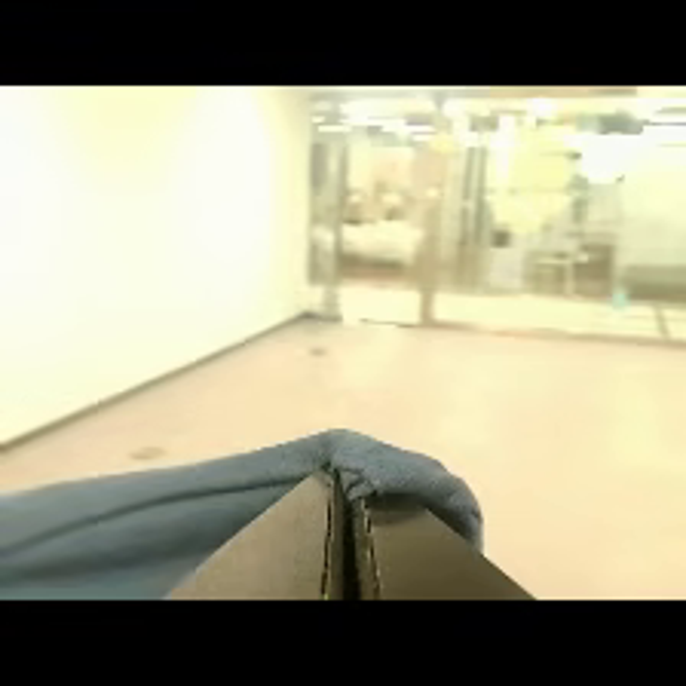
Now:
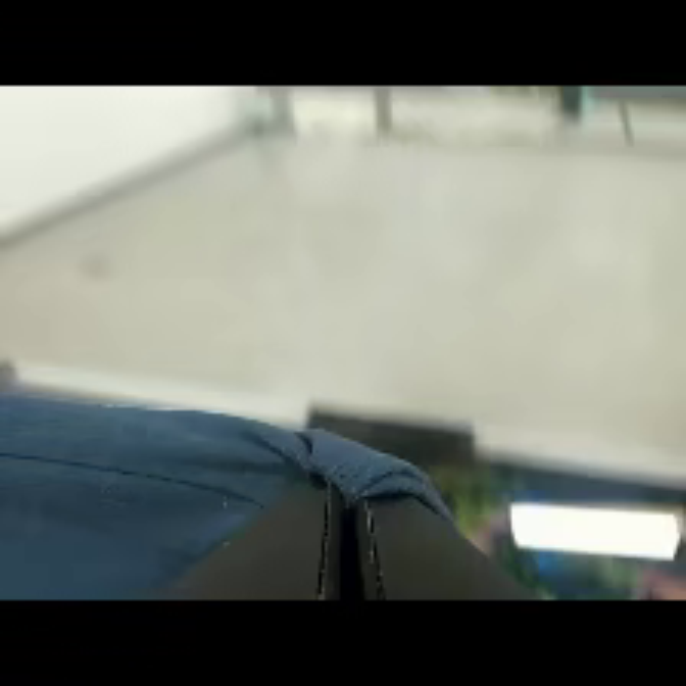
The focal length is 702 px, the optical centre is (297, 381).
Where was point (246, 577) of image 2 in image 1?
on the gripper
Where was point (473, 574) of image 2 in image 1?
on the gripper
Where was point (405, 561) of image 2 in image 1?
on the gripper
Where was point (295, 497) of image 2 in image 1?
on the gripper
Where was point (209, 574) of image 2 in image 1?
on the gripper
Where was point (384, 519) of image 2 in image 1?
on the gripper
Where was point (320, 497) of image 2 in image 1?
on the gripper
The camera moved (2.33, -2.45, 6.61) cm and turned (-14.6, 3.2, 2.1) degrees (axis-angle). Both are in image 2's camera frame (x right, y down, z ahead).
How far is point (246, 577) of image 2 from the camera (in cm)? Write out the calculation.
Match in image 1: it moves with the camera, so can't triangulate
Estimated depth ≈ 10.6 cm
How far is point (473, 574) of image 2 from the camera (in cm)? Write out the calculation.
Match in image 1: it moves with the camera, so can't triangulate
Estimated depth ≈ 10.8 cm
